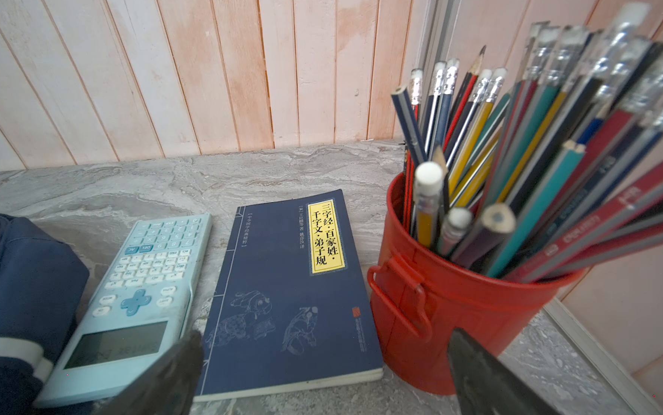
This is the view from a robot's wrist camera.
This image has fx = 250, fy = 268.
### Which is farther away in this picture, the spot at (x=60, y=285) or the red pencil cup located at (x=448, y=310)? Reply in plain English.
Out of the spot at (x=60, y=285) and the red pencil cup located at (x=448, y=310), the one further from the camera is the spot at (x=60, y=285).

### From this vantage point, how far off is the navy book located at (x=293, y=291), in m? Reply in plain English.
Measured from the camera, the navy book located at (x=293, y=291) is 0.221 m away.

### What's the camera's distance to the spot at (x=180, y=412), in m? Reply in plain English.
The distance between the lens and the spot at (x=180, y=412) is 0.081 m.

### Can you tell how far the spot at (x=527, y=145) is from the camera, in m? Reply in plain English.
Relative to the camera, the spot at (x=527, y=145) sits at a depth of 0.107 m.

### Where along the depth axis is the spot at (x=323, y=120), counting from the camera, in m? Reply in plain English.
Measured from the camera, the spot at (x=323, y=120) is 0.473 m away.

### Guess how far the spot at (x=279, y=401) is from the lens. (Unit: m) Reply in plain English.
The depth of the spot at (x=279, y=401) is 0.173 m.

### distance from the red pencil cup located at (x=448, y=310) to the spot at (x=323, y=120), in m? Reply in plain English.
Straight-line distance, the red pencil cup located at (x=448, y=310) to the spot at (x=323, y=120): 0.412 m.

